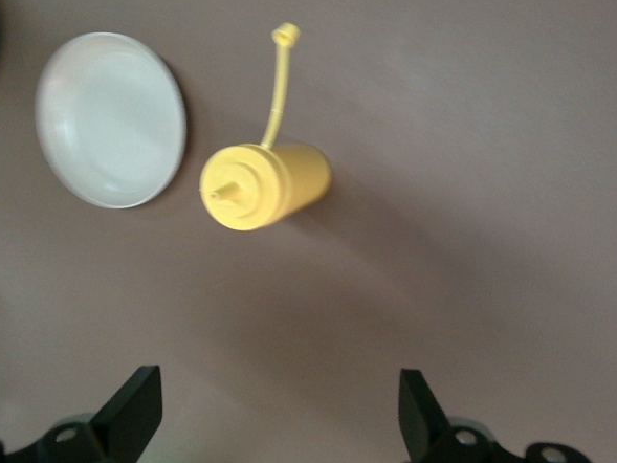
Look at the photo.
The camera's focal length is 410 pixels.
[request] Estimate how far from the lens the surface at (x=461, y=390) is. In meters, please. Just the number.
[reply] 0.444
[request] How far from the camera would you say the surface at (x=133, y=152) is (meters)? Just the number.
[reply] 0.490
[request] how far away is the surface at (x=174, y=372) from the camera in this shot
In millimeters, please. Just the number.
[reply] 547
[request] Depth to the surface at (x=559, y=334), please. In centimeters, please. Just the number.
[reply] 40.6
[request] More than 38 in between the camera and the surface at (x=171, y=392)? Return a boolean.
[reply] False
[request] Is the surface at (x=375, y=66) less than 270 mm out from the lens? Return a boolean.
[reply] False
